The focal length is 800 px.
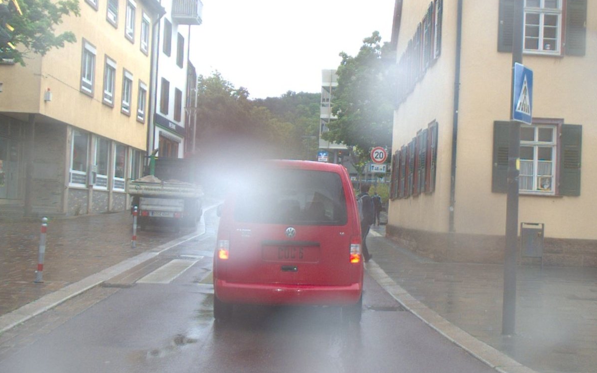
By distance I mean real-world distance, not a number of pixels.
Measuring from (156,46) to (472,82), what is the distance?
27.3 metres

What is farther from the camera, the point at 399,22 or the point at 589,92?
the point at 399,22

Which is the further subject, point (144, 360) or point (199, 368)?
point (199, 368)

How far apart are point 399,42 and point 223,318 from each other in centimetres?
2235

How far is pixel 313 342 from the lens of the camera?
8387 millimetres

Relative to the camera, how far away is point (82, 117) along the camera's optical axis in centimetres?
3065

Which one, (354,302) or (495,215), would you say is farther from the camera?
(495,215)

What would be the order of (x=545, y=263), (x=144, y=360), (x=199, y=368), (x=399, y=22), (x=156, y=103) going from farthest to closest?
(x=156, y=103)
(x=399, y=22)
(x=545, y=263)
(x=199, y=368)
(x=144, y=360)

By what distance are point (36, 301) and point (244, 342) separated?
10.6 ft

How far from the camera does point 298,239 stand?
8.52 metres

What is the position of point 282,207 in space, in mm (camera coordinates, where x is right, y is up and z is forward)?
(-171, -212, 8576)

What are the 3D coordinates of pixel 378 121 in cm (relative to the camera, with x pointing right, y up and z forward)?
(387, 297, 3859)

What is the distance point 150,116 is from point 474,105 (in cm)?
2699

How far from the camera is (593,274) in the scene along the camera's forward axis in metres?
17.7

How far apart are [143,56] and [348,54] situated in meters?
10.8

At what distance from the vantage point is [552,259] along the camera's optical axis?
17755mm

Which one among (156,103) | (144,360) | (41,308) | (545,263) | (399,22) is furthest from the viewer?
(156,103)

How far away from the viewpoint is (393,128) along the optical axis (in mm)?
33123

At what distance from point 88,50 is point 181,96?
18165mm

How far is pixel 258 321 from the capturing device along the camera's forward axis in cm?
871

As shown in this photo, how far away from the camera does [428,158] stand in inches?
795

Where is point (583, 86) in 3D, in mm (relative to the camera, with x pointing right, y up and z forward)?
(6459, 2158, 17994)

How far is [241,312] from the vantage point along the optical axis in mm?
8465
